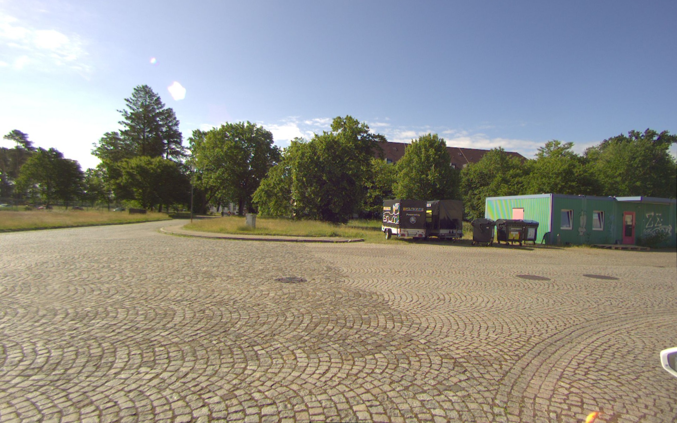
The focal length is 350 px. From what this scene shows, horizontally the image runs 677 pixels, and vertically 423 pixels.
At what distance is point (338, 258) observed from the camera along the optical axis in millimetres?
10947

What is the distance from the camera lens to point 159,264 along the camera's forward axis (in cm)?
875

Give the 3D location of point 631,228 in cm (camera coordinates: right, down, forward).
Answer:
(1896, 89, 2270)

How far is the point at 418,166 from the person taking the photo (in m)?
48.3

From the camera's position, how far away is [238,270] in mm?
8364

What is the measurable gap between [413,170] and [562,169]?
63.3 ft

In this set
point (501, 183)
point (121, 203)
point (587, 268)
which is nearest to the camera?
point (587, 268)

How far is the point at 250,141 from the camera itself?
2804 inches

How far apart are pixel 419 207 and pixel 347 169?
62.3 feet

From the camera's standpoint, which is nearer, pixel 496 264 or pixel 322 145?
pixel 496 264

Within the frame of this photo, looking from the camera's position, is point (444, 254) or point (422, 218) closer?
point (444, 254)

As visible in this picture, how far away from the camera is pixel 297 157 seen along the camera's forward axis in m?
37.2

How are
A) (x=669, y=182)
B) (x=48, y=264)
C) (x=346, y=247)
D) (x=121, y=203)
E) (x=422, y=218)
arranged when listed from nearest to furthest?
1. (x=48, y=264)
2. (x=346, y=247)
3. (x=422, y=218)
4. (x=669, y=182)
5. (x=121, y=203)

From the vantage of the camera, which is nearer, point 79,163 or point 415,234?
point 415,234

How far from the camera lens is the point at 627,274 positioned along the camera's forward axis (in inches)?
394

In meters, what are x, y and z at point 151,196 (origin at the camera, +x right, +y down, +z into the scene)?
(-35.74, -3.10, 65.39)

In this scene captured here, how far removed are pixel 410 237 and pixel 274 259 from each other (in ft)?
39.9

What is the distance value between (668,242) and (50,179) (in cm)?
8737

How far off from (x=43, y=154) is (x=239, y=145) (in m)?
35.6

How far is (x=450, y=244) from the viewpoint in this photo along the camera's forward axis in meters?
17.3

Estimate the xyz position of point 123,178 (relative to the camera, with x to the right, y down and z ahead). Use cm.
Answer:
(-3879, -612, 6177)

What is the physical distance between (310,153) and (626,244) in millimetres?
27752

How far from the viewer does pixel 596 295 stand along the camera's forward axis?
23.4 feet
